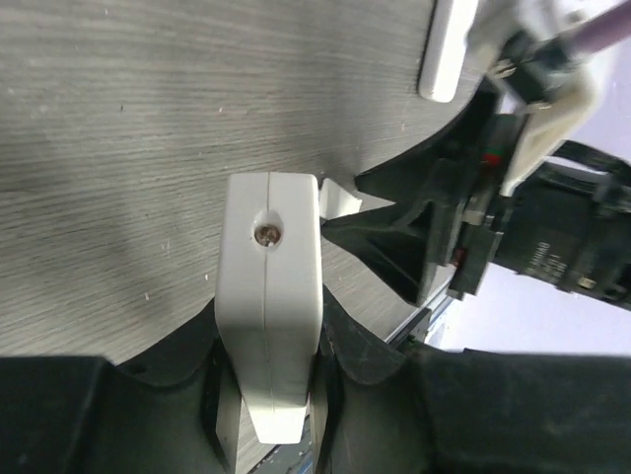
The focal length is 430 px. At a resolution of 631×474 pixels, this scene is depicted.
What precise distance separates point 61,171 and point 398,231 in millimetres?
168

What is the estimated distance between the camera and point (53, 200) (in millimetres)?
131

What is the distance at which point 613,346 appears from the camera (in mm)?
689

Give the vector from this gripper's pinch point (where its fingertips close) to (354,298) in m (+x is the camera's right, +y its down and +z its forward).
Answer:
(0.049, 0.035, 0.229)

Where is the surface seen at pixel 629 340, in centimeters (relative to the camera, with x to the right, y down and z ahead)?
(47.2, 15.6, 67.7)

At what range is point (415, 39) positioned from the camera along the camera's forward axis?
329mm

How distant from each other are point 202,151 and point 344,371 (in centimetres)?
13.4

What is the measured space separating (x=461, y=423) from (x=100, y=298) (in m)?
0.155

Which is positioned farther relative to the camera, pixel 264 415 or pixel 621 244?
pixel 621 244

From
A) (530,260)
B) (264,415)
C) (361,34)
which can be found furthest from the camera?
(361,34)

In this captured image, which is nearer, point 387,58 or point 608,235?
point 608,235

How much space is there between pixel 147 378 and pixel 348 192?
0.827 feet

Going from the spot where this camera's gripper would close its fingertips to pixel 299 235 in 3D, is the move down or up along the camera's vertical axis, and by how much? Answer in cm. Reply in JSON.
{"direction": "up", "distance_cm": 1.9}

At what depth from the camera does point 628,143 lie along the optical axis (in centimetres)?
61.0

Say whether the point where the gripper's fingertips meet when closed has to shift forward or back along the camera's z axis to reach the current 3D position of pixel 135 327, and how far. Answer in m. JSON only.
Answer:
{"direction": "forward", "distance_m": 0.026}

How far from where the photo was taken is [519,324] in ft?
2.487

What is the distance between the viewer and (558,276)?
0.209 meters

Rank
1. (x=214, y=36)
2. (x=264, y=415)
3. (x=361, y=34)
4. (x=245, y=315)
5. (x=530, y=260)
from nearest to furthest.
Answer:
(x=245, y=315) → (x=264, y=415) → (x=214, y=36) → (x=530, y=260) → (x=361, y=34)

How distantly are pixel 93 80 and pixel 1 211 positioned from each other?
1.95 inches

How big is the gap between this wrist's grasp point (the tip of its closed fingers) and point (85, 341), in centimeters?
7.6

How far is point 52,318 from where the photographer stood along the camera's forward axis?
0.463 ft

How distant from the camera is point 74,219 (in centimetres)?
13.8

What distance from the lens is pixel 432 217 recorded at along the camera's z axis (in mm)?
204

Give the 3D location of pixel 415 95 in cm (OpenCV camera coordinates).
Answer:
(8.2, -11.8, 36.2)

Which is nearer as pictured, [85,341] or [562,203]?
[85,341]

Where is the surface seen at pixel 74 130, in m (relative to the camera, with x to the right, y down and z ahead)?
(-0.077, -0.034, 0.130)
